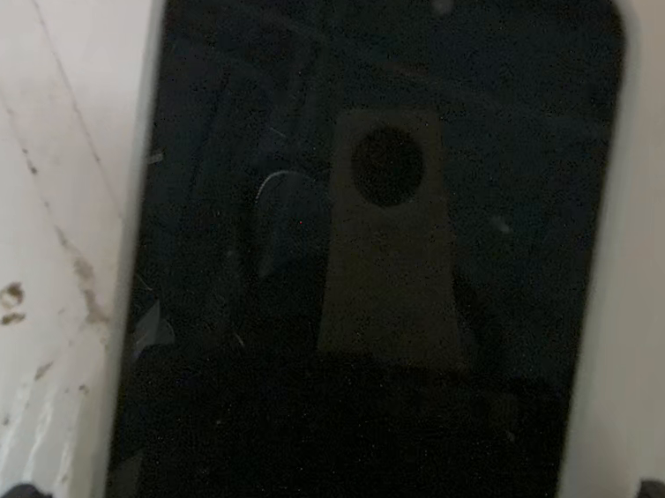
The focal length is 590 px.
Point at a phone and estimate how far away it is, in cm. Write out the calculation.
Location: (389, 83)
Edge pixels: (128, 315), (574, 372)
Apparent span = √((574 - 128)² + (372 - 315)²) = 450 px
Real span ≈ 7.1 cm
Depth = focal length · real span / apparent span = 590 · 7.1 / 450 = 9.3 cm
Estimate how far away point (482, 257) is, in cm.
9.3
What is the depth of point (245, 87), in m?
0.093
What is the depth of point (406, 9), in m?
0.090
